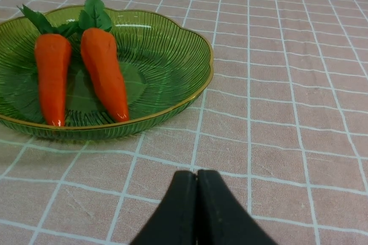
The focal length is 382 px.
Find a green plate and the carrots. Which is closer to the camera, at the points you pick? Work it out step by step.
Green plate: pixel (167, 51), depth ~ 46.0 cm
Carrots: pixel (104, 69), depth ~ 38.9 cm
Compare the depths: 38.9 < 46.0
Closer to the camera: carrots
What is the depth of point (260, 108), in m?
0.40
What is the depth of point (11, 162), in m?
0.32
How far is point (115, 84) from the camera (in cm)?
37.5
